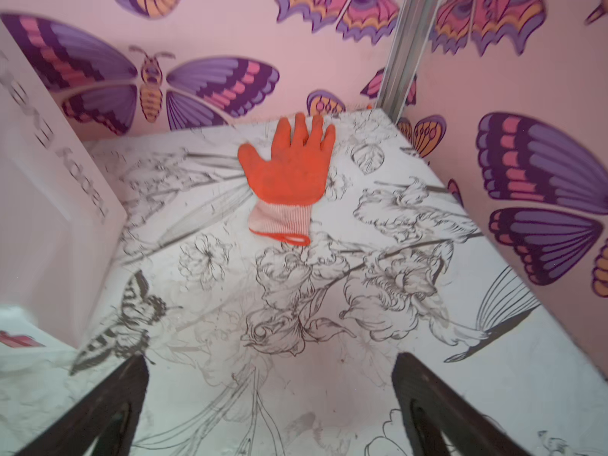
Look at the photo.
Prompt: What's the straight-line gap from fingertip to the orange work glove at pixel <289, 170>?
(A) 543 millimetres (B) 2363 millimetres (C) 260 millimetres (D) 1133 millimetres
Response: (C)

